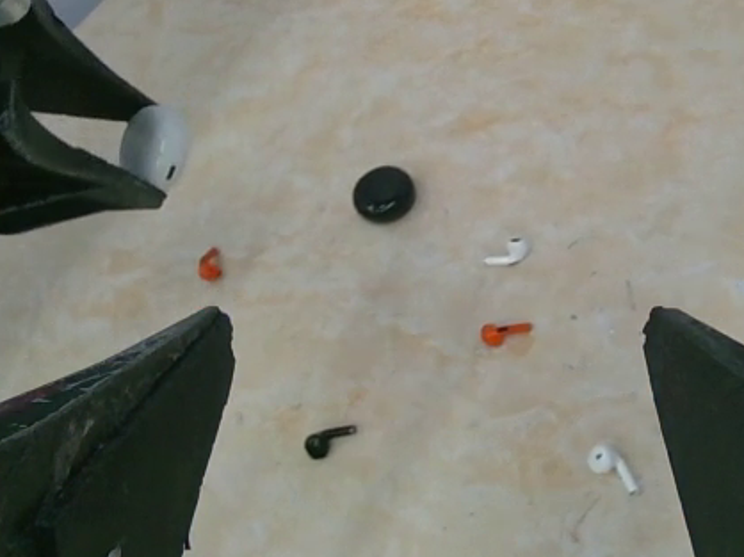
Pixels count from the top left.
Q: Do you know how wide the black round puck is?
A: 4.7 centimetres
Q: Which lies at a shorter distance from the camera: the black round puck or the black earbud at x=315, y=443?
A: the black earbud
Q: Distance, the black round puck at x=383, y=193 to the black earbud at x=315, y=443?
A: 19.0 centimetres
